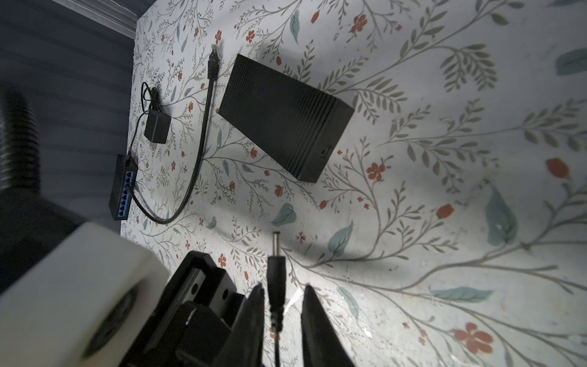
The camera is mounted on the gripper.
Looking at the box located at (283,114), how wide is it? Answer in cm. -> Something like 6.5 cm.
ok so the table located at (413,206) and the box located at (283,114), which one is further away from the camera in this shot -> Farther: the box
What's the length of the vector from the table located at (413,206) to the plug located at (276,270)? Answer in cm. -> About 10.7 cm, straight-line.
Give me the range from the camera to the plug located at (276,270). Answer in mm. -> 86 mm or so.
